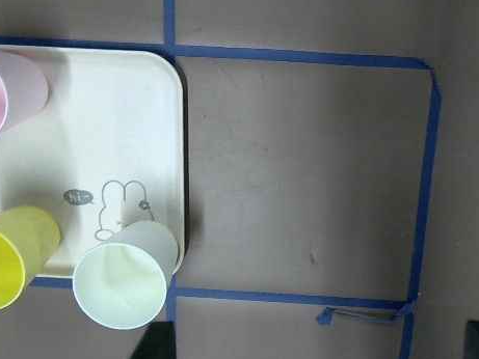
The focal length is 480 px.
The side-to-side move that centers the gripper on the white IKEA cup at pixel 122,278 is 17.0 cm to the left.
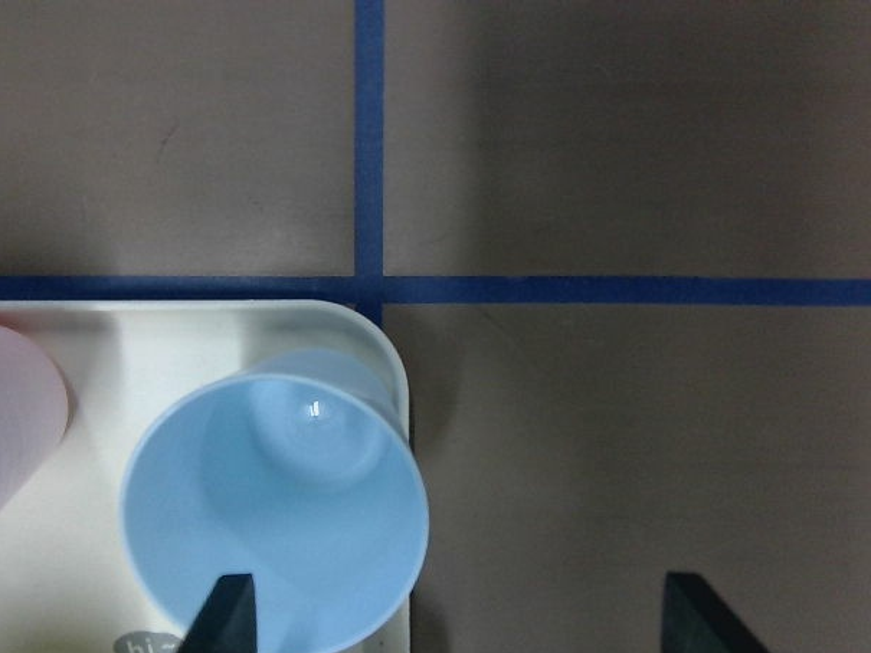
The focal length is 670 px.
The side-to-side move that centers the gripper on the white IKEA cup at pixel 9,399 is 13.6 cm to the left.
